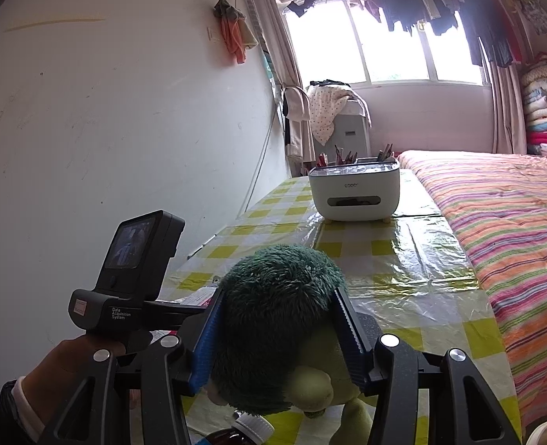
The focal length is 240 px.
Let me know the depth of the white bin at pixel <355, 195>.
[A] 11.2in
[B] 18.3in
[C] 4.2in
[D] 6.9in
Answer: [B]
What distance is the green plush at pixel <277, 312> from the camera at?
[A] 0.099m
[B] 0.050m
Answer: [A]
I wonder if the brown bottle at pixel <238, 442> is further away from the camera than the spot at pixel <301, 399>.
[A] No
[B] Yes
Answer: [B]
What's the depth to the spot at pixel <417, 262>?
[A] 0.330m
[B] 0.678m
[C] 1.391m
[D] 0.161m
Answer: [A]
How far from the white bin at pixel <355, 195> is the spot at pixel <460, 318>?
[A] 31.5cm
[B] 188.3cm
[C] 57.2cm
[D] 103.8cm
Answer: [A]
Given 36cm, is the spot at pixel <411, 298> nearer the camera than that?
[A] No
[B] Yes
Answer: [B]
